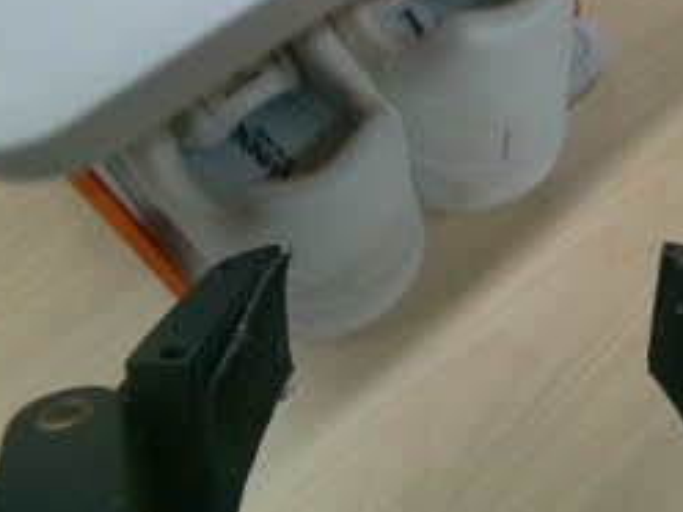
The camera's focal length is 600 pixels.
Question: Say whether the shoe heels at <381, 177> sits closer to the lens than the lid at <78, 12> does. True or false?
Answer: False.

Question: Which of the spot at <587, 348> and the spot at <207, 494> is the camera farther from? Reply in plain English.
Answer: The farther one is the spot at <587, 348>.

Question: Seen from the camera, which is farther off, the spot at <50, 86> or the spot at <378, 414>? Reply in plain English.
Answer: The more distant is the spot at <378, 414>.

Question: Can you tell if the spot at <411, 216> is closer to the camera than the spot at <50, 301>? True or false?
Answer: True.

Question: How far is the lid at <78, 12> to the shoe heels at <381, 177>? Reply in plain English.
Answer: About 9.1 cm apart.

